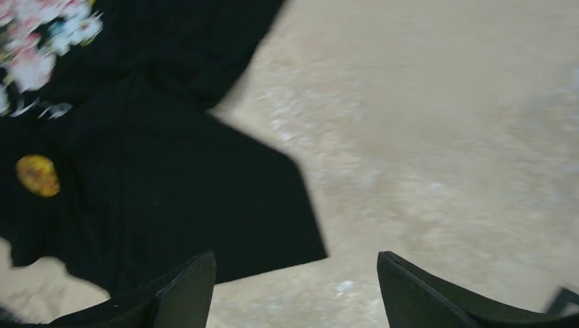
[request] Need depth of pixel x=324, y=295 from the camera. (in centimetres)
[reply] 31.3 centimetres
[request] What's the camera depth reading for pixel x=519, y=293? (in centimetres)
[reply] 27.6 centimetres
[request] How far off is pixel x=473, y=26 from whoever took this picture? (in centimetres)
[reply] 27.8 centimetres
[request] Find the depth of pixel x=169, y=21. (in centimetres)
[reply] 33.4 centimetres
